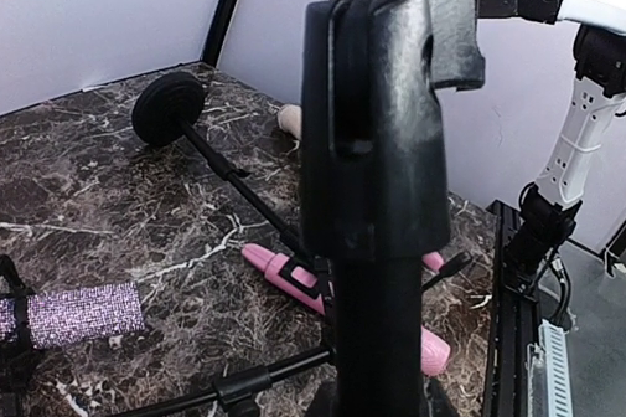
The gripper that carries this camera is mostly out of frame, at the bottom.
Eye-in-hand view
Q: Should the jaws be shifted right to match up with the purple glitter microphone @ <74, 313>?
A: nope
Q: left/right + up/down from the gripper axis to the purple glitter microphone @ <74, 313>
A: Go 19.9 centimetres to the left and 8.9 centimetres down.
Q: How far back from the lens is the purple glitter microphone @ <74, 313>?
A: I'd say 22.3 centimetres.
